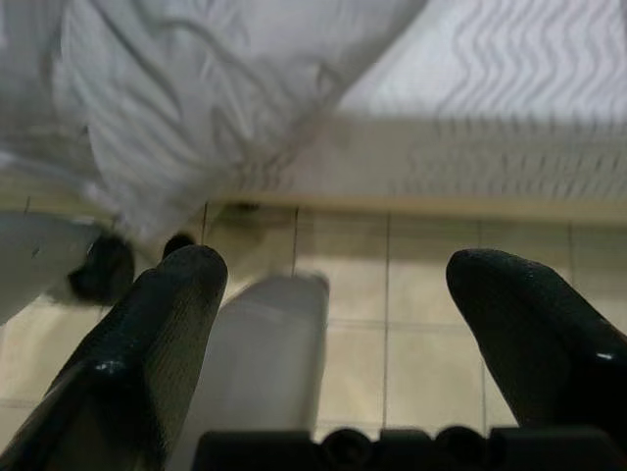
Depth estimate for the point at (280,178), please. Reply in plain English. The scene depth at the point at (280,178) is 503 millimeters.
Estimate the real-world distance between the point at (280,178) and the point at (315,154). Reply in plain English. The point at (280,178) and the point at (315,154) sit about 65 millimeters from each other.
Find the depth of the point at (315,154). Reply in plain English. From the lens, the point at (315,154) is about 460 millimeters away.
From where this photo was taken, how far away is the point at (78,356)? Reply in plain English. From the lens, the point at (78,356) is about 62 millimeters away.
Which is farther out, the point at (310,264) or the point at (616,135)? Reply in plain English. In terms of distance to the camera, between the point at (310,264) and the point at (616,135) the larger belongs to the point at (310,264).
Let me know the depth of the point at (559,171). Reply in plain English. From the lens, the point at (559,171) is about 478 millimeters away.
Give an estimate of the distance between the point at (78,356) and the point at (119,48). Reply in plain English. The point at (78,356) and the point at (119,48) sit about 355 millimeters from each other.
